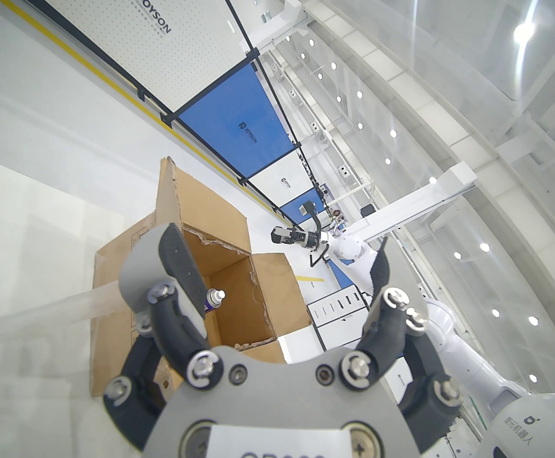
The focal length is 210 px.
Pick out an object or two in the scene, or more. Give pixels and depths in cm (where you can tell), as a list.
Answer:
- can (213, 299)
- box (204, 243): 45.2 cm

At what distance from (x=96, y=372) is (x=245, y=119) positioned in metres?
2.60

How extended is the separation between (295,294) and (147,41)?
2159 millimetres

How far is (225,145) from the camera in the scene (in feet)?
8.54

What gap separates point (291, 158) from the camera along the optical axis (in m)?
3.24

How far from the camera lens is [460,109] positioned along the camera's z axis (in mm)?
4607

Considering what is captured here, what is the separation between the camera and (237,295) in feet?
1.86

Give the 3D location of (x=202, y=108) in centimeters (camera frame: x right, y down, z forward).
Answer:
(-81.2, -126.1, 210.6)

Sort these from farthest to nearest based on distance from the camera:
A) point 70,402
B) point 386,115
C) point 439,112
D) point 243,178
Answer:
point 386,115, point 439,112, point 243,178, point 70,402

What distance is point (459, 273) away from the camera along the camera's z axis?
5.97 metres

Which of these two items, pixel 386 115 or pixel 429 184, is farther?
pixel 386 115

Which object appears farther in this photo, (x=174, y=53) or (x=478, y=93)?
(x=478, y=93)

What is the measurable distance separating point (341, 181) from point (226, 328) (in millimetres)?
7198

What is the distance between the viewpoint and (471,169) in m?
4.33

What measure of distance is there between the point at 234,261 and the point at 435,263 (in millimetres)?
7529

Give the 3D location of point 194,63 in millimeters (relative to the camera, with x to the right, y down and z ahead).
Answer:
(-755, -1459, 1740)

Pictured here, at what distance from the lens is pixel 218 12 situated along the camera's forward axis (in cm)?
149.7

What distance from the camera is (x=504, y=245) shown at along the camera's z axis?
176.02 inches
